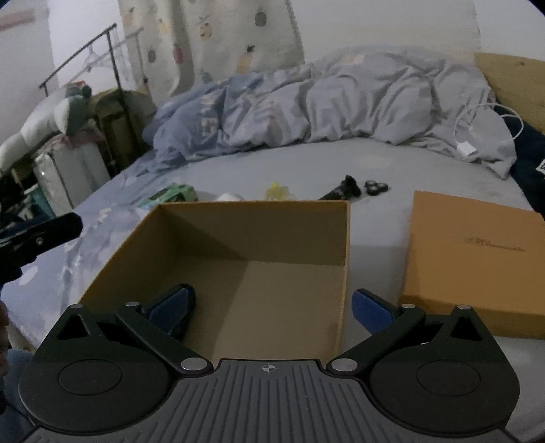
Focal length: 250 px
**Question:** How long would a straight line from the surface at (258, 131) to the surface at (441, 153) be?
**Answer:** About 0.576 metres apart.

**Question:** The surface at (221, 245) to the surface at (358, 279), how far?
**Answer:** Somewhere around 0.206 metres.

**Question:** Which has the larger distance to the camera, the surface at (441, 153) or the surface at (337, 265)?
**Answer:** the surface at (441, 153)

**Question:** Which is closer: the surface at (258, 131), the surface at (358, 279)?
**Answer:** The surface at (358, 279) is nearer.

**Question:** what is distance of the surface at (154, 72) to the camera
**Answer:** About 1.238 metres.

